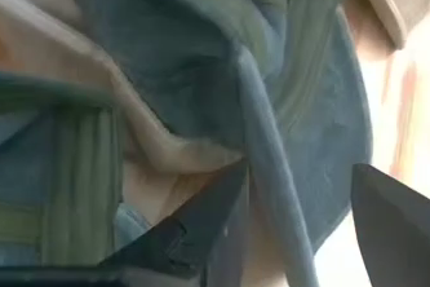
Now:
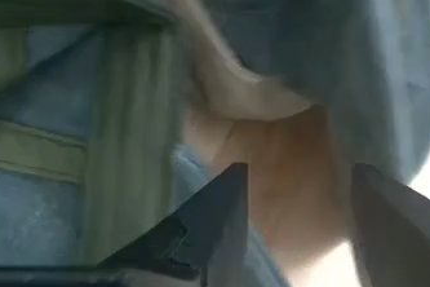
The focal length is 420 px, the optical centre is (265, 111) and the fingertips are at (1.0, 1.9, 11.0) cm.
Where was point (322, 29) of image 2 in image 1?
[226, 104]
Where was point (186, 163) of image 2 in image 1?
[127, 219]
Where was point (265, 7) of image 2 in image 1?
[179, 89]
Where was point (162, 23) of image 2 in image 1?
[99, 106]
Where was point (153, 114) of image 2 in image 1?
[96, 180]
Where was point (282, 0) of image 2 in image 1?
[192, 83]
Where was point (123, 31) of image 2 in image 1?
[69, 113]
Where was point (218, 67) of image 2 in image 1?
[153, 135]
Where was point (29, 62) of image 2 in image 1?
out of view
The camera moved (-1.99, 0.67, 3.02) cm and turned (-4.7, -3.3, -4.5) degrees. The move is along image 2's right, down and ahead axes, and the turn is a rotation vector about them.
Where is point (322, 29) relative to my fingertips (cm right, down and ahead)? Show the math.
Same point in image 1: (226, 104)
Lens distortion: small
Without the rotation = (226, 104) rotated by (4.7, 3.3, 4.5) degrees = (252, 67)
Parallax in x = 252 - 322 = -70 px
Pixels from centre = 252 - 265 = -13 px
Depth = (focal length · move right - pixels from centre · move ahead) / parallax = (420 · (-1.99) - (-13) · 3.02) / (-70) = (-835.8 - (-39.26)) / (-70) = -796.54 / (-70) = 11.4 cm
Right of the camera = (x - centre x) · depth / focal length = (322 - 265) · 11.4 / 420 = 1.5 cm
Down from the camera = (y - centre y) · depth / focal length = (29 - 111) · 11.4 / 420 = -2.2 cm
Offset = (right, down, depth) - fingertips = (1.5, -2.2, 11.4) - (1.0, 1.9, 11.0) = (0.5, -4.1, 0.4) cm
Would the fingertips close on that exact spot? no
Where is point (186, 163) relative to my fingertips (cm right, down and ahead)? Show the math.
Same point in image 1: (127, 219)
Lens distortion: small
Without the rotation = (127, 219) rotated by (4.7, 3.3, 4.5) degrees = (149, 172)
Parallax in x = 149 - 186 = -37 px
Pixels from centre = 149 - 265 = -116 px
Depth = (focal length · move right - pixels from centre · move ahead) / parallax = (420 · (-1.99) - (-116) · 3.02) / (-37) = (-835.8 - (-350.32)) / (-37) = -485.48 / (-37) = 13.1 cm
Right of the camera = (x - centre x) · depth / focal length = (186 - 265) · 13.1 / 420 = -2.5 cm
Down from the camera = (y - centre y) · depth / focal length = (163 - 111) · 13.1 / 420 = 1.6 cm
Offset = (right, down, depth) - fingertips = (-2.5, 1.6, 13.1) - (1.0, 1.9, 11.0) = (-3.5, -0.3, 2.1) cm
Would the fingertips close on that exact spot? no
